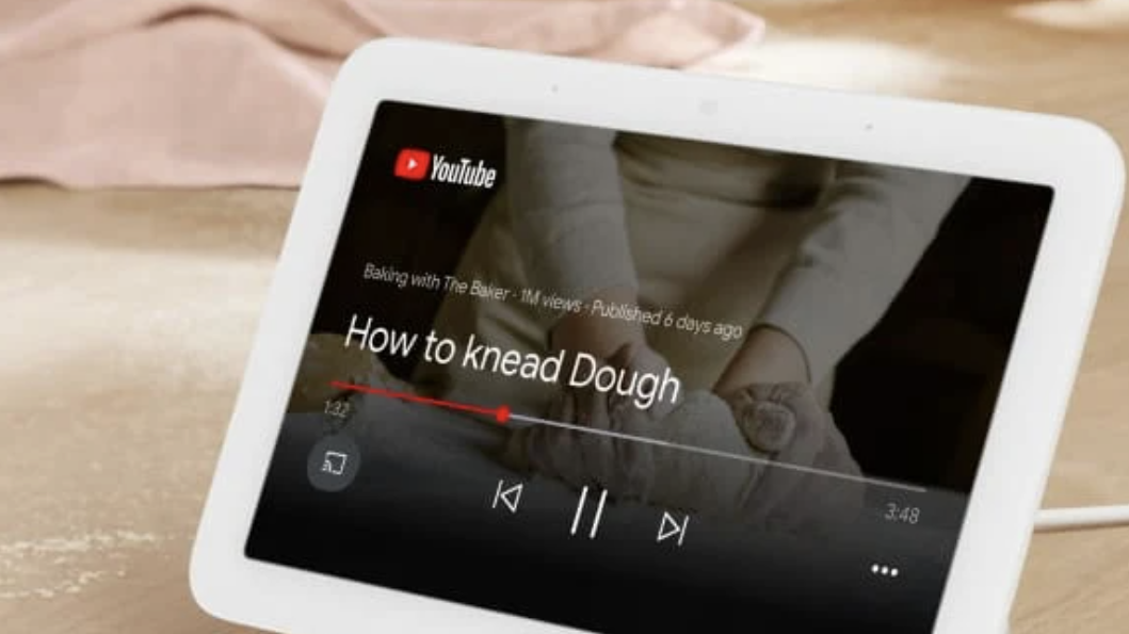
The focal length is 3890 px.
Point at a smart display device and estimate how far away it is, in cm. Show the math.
Position in the image: (667, 391)
Opposite edges: (240, 397), (1067, 391)
Size in the image = sqrt((1067 - 240)**2 + (397 - 391)**2) = 827 px
True size ~ 17.3 cm
Distance from the camera = focal length * true size / size in the image = 3890 * 17.3 / 827 = 81.4 cm
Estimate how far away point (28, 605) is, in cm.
91.6
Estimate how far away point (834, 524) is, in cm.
78.9
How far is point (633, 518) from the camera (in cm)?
80.6
